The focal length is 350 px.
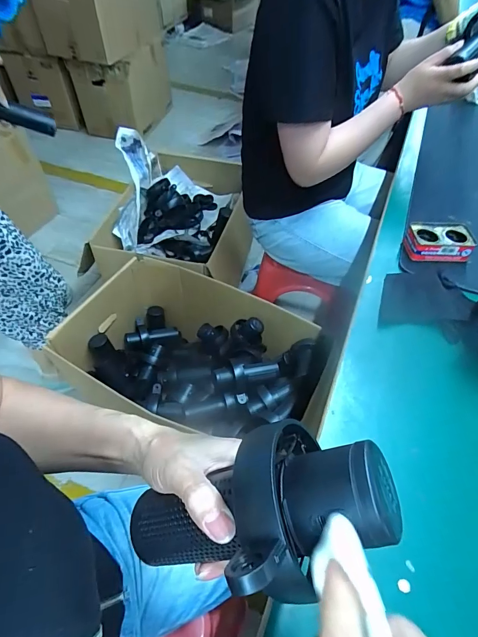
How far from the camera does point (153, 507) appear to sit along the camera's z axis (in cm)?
24.0

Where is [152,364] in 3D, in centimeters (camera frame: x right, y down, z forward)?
(-27.5, 15.8, 112.7)

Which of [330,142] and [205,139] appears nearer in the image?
[330,142]

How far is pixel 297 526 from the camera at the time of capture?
0.573 ft

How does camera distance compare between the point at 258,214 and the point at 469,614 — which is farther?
the point at 258,214

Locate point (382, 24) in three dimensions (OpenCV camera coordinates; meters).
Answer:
(0.292, -0.583, 0.776)

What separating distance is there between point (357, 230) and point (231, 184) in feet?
2.844

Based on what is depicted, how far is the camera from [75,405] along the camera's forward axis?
0.308 metres

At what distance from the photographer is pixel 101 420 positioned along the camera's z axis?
291 millimetres

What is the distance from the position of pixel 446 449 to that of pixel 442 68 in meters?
0.644

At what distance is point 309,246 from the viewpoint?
890mm

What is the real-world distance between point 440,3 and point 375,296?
1.234 meters

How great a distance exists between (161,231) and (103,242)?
0.789 feet

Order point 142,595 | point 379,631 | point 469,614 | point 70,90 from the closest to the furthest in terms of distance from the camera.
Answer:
1. point 379,631
2. point 469,614
3. point 142,595
4. point 70,90

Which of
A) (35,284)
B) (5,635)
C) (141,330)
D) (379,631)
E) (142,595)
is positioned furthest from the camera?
(141,330)

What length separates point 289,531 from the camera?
6.87 inches

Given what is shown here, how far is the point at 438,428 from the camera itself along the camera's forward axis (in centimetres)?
40.6

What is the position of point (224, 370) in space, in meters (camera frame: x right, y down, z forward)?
(-0.035, 0.144, 0.903)

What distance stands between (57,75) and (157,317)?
1802mm

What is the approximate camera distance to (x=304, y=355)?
90.6cm

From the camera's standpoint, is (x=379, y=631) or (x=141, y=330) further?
(x=141, y=330)

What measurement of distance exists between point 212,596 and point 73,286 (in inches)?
57.39

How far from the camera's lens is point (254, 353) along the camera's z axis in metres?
1.004
